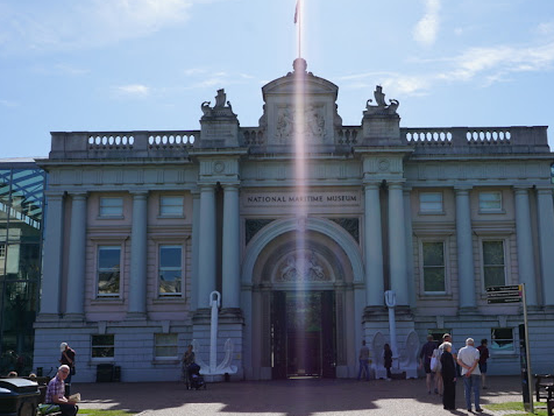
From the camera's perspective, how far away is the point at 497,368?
1214 inches

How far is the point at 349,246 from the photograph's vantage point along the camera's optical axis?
31834 millimetres

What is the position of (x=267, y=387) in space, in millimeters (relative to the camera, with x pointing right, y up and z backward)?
(-338, -6218, -24994)

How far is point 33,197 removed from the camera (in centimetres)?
3649

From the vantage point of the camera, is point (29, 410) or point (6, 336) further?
point (6, 336)

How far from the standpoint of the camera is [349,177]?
3203cm

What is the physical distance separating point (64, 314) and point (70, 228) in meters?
3.79

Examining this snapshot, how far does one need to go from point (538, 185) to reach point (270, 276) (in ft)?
42.2

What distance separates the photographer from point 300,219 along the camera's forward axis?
31880mm

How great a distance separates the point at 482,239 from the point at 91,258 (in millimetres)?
17777

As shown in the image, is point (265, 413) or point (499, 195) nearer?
point (265, 413)

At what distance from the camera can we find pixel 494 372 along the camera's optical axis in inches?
1217

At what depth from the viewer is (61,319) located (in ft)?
104

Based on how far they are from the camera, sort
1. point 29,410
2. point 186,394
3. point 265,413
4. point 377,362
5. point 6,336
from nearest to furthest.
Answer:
point 29,410 < point 265,413 < point 186,394 < point 377,362 < point 6,336

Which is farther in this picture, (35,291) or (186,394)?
(35,291)

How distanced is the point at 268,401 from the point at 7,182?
75.0 ft

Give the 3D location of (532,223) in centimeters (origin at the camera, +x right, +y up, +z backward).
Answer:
(1168, -69, -3231)

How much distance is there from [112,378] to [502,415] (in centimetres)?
1983

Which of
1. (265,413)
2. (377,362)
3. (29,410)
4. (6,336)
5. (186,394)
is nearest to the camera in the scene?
(29,410)

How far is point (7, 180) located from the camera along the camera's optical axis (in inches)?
1444

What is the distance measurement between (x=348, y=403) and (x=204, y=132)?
17003mm

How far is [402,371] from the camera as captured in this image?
28.5 m

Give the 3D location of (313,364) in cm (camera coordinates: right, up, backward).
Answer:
(168, -711, -3273)
